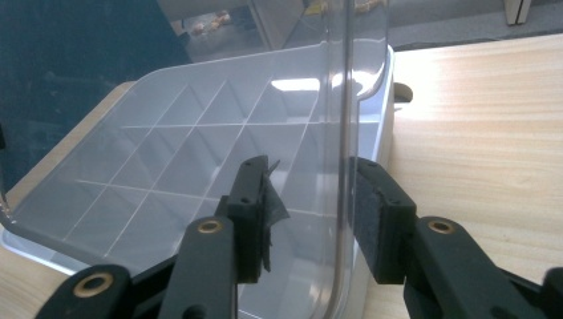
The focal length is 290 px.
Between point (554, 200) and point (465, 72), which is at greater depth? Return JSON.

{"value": "point (465, 72)"}

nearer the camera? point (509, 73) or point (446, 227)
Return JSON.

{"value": "point (446, 227)"}

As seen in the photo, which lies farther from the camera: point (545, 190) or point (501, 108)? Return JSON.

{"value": "point (501, 108)"}

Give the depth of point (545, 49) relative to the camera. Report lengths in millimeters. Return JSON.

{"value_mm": 279}

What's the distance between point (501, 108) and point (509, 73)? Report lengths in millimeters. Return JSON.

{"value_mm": 49}

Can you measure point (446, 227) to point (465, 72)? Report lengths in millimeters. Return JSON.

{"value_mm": 285}

